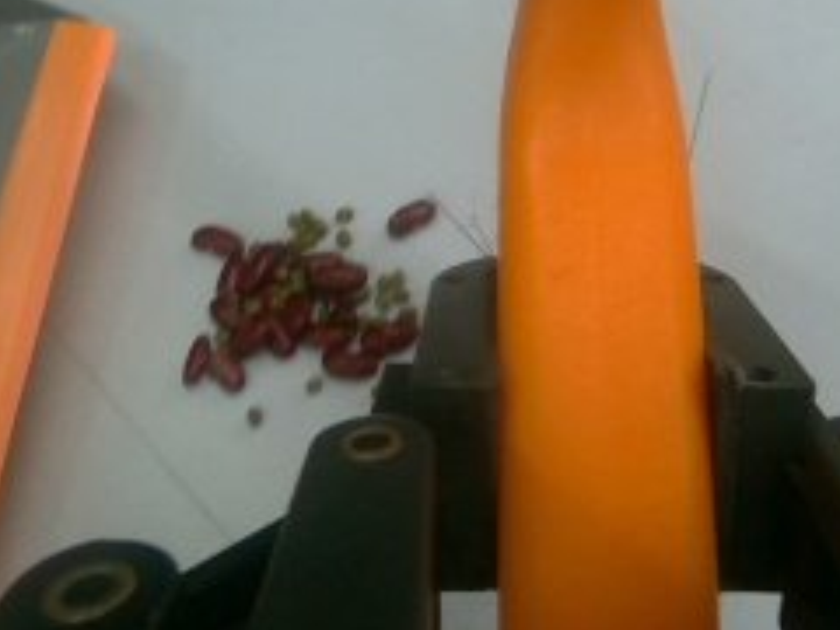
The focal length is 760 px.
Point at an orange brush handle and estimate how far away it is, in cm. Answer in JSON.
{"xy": [607, 470], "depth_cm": 7.7}
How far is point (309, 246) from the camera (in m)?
0.224
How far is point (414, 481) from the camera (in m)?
0.066
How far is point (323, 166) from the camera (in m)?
0.240
